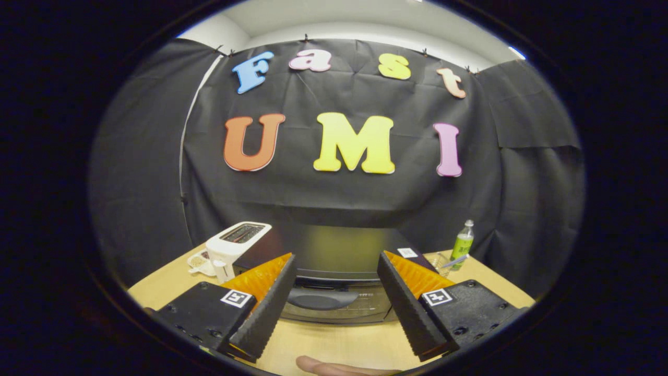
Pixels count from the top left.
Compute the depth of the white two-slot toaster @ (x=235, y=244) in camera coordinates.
323 mm
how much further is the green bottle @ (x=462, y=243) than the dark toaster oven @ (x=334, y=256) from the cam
147 mm
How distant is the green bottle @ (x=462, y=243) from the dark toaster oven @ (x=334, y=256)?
433 mm
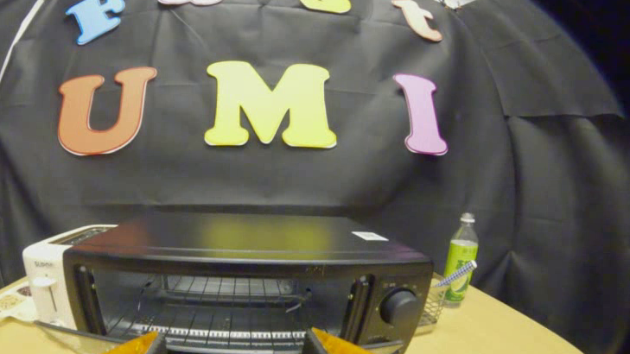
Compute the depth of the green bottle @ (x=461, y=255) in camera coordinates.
487 mm
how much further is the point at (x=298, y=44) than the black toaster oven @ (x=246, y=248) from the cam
634 mm
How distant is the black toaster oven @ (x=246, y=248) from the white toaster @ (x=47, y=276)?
269 mm
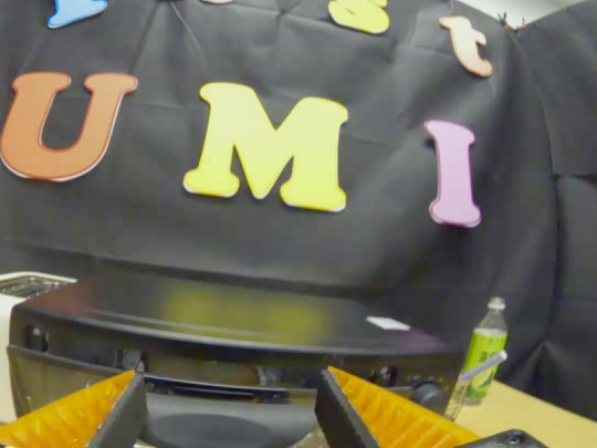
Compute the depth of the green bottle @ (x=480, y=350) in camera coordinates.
505 mm
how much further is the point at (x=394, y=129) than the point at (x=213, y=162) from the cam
147 mm
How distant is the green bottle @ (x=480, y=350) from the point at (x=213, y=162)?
678 mm
